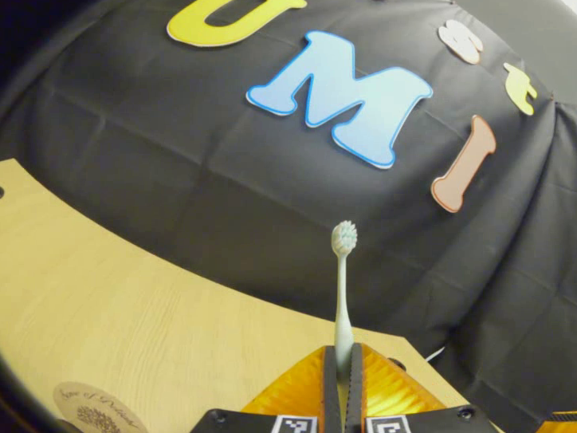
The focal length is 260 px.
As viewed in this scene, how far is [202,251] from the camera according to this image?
0.572m

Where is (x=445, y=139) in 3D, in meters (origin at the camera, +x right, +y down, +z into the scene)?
(0.438, -0.262, 0.593)

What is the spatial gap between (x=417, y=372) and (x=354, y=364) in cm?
52.6

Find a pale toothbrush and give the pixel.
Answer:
[343, 289]

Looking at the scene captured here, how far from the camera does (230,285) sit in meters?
0.595

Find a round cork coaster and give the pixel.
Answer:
[102,417]

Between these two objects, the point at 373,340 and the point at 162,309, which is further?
the point at 373,340

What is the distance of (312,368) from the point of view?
3.94 inches

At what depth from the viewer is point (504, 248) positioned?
0.675 metres

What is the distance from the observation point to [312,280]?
62.1 centimetres

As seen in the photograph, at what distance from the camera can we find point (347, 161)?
1.896ft

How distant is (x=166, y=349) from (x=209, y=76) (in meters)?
0.622

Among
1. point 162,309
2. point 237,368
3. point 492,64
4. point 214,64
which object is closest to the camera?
point 237,368

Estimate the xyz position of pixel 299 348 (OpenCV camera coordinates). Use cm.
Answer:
(0.7, 26.1, 38.6)

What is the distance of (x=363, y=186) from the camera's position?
1.940 ft

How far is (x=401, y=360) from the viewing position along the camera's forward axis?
0.468 m

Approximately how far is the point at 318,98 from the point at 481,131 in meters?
0.546

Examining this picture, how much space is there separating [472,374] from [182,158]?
1160 mm

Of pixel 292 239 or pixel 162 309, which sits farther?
pixel 292 239
